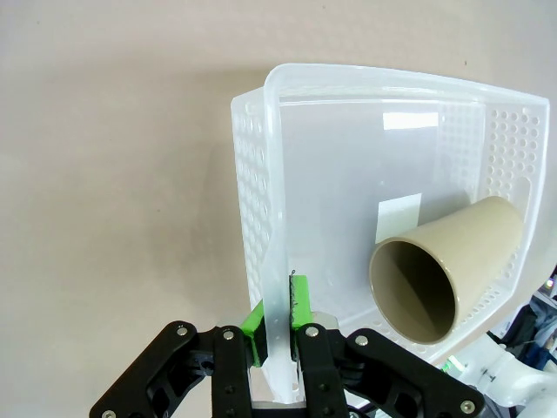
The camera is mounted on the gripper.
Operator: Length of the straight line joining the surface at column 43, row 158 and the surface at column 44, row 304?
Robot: The direct distance between the surface at column 43, row 158 and the surface at column 44, row 304 works out to 104 mm.
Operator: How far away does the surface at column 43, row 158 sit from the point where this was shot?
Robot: Seen from the camera, the surface at column 43, row 158 lies at a depth of 150 mm.
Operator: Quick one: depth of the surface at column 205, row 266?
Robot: The surface at column 205, row 266 appears at a camera distance of 211 mm.
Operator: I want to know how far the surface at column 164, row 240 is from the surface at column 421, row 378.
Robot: The surface at column 421, row 378 lies at a distance from the surface at column 164, row 240 of about 167 mm.
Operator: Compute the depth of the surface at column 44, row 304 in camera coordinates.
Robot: Seen from the camera, the surface at column 44, row 304 lies at a depth of 175 mm.
